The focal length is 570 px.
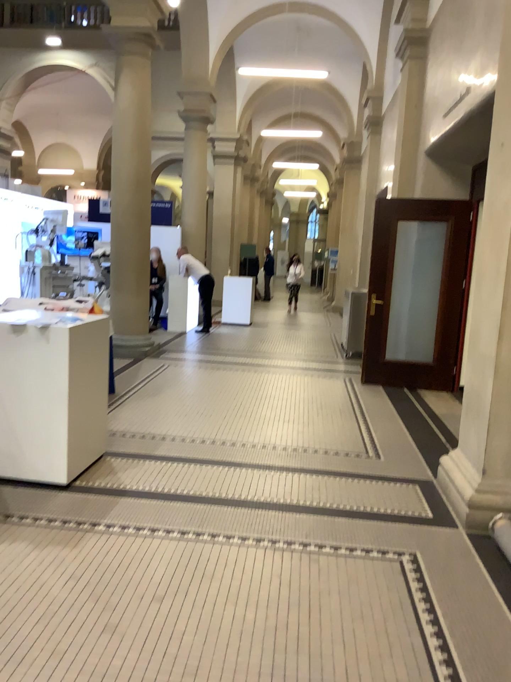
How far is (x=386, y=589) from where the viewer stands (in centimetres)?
255

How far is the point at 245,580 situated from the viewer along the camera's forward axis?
8.37 feet

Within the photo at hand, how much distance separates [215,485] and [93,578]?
3.84ft

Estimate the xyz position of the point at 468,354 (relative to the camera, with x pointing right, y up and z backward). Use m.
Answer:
(1.38, -0.13, -3.66)

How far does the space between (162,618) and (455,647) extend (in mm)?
1151

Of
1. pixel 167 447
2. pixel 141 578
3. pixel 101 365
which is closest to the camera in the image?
pixel 141 578

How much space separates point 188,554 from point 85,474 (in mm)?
1192

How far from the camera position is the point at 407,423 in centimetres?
482

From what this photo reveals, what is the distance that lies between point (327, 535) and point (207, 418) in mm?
2168

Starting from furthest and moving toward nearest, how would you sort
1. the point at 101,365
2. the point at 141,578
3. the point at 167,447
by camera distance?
the point at 167,447 → the point at 101,365 → the point at 141,578

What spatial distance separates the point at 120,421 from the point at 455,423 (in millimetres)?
2798

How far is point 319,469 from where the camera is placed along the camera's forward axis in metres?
3.88

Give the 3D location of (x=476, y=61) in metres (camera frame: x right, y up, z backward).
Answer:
(1.69, 2.07, -4.29)

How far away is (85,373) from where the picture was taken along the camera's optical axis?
12.0ft

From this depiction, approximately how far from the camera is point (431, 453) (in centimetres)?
416

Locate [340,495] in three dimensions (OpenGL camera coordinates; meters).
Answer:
(0.53, -1.00, -3.50)

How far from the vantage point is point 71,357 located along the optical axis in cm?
344

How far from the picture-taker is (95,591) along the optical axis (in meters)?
2.42

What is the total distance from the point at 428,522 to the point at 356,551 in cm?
59

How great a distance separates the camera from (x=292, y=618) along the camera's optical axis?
2312mm

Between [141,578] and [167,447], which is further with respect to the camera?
[167,447]
